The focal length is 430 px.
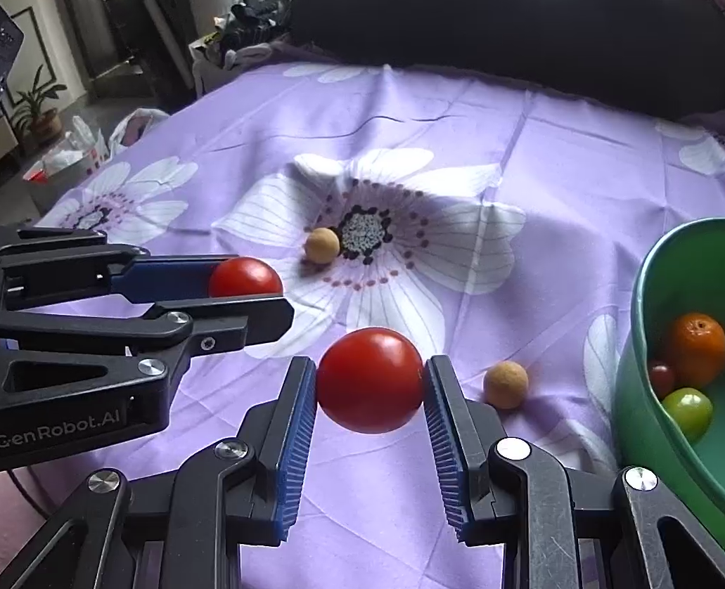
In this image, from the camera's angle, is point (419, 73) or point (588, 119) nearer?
point (588, 119)

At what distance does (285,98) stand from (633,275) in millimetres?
491

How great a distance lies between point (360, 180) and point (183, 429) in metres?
0.234

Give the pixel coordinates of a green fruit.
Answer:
[687, 410]

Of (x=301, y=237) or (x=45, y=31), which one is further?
(x=45, y=31)

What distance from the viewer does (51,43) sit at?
1651 millimetres

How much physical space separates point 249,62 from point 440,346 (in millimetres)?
692

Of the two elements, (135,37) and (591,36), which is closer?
(591,36)

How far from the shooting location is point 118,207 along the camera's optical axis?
42.1 centimetres

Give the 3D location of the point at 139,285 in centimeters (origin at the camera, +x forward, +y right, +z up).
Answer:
(15.1, -8.5, 0.2)

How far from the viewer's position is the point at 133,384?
8.8 cm

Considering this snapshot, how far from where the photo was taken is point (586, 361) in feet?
0.678

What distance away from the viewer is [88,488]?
0.066 meters

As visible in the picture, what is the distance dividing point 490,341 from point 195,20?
4.327 feet

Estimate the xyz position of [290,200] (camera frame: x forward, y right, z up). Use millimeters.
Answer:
(363, -62, 80)

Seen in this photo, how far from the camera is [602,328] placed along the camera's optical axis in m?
0.217

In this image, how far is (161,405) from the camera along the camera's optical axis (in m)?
0.094

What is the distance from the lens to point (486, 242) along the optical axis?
0.970 feet
